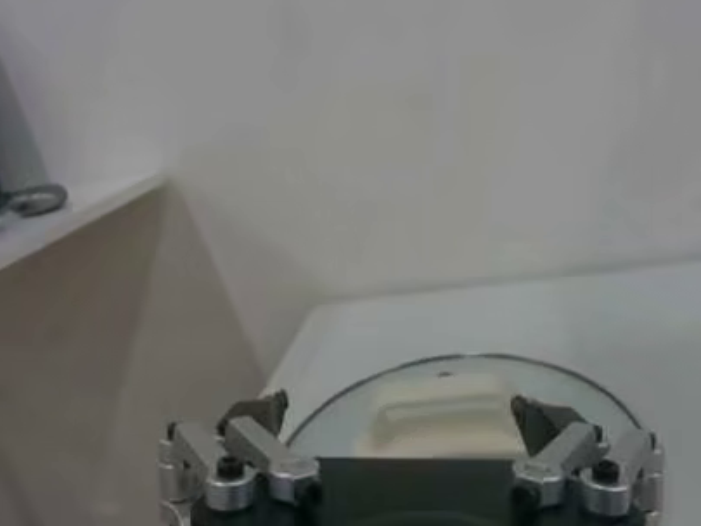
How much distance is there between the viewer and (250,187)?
69.7cm

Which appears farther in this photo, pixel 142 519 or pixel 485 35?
pixel 142 519

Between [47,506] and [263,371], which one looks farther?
[47,506]

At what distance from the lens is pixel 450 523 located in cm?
13.7

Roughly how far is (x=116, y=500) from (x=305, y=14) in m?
0.812

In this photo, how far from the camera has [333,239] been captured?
69.6cm

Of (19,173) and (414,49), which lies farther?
(19,173)

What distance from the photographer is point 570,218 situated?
625mm

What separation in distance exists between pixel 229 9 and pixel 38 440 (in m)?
0.741

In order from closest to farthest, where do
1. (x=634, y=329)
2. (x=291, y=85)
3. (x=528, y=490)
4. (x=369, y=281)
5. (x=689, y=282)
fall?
(x=528, y=490)
(x=634, y=329)
(x=689, y=282)
(x=291, y=85)
(x=369, y=281)

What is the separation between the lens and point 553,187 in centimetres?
61.7

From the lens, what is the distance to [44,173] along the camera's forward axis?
75.6 centimetres

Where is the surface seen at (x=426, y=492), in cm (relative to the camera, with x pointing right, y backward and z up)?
(2.1, -15.0, -6.1)

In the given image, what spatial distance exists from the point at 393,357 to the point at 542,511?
415 millimetres

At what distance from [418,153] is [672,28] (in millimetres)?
277

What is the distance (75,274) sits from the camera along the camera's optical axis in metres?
0.801

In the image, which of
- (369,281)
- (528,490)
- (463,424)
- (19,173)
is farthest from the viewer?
(19,173)

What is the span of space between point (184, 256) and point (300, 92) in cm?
26.6

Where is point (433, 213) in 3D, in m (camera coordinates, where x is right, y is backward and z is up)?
(0.097, -0.656, 0.056)

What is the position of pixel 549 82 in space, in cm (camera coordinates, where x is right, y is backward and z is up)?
(20.6, -58.1, 18.6)

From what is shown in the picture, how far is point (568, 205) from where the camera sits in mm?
619

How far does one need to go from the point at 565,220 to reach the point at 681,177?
0.124m

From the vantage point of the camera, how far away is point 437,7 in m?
0.582
